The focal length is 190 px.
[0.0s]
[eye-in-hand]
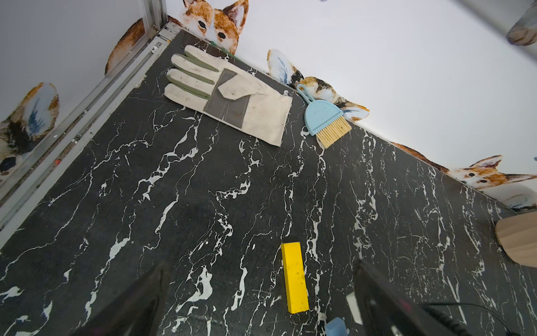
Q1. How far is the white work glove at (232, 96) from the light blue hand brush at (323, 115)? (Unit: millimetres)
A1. 218

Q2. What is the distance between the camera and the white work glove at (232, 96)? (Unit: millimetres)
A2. 384

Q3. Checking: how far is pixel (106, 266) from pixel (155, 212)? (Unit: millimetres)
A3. 80

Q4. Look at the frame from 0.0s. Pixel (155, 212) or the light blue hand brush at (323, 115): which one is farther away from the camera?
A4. light blue hand brush at (323, 115)

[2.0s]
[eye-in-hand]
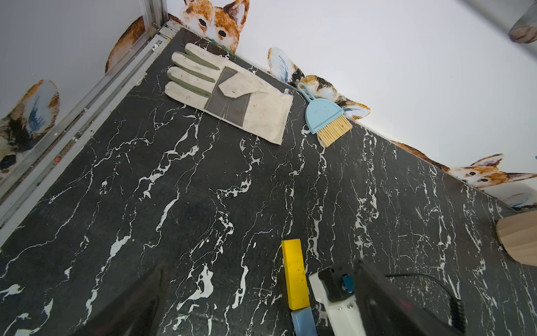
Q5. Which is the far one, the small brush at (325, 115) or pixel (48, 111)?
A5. small brush at (325, 115)

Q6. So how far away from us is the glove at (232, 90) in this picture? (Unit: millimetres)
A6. 385

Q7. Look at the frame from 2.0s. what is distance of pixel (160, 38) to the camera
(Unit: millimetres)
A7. 409

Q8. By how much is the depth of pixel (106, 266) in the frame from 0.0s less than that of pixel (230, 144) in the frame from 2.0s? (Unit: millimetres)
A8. 111

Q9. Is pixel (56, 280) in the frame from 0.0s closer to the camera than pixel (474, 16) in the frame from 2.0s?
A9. Yes

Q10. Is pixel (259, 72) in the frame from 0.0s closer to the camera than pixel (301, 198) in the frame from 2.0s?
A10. No

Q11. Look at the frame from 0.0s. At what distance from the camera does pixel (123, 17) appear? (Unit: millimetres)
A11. 360

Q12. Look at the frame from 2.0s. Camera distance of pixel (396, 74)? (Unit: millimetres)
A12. 395

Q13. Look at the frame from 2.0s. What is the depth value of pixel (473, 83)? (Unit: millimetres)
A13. 366

